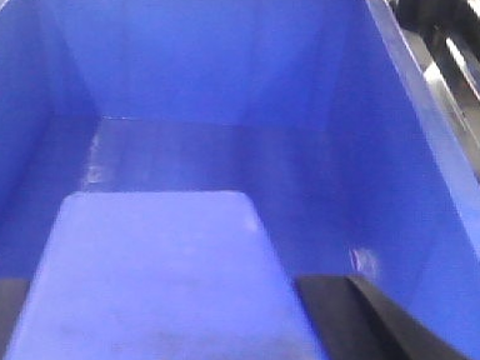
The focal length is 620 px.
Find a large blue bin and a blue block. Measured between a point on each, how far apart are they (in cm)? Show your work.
Large blue bin: at (275, 89), depth: about 68.4 cm
Blue block: at (164, 353), depth: about 7.3 cm
Offset across the image: about 15.6 cm
Depth offset = 68.4 - 7.3 = 61.1 cm
Straight-line distance = sqrt(offset across the image^2 + depth offset^2) = sqrt(15.6^2 + 61.1^2) = 63.1 cm
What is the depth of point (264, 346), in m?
0.075
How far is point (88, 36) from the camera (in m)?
0.669
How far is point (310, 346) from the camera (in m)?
0.075
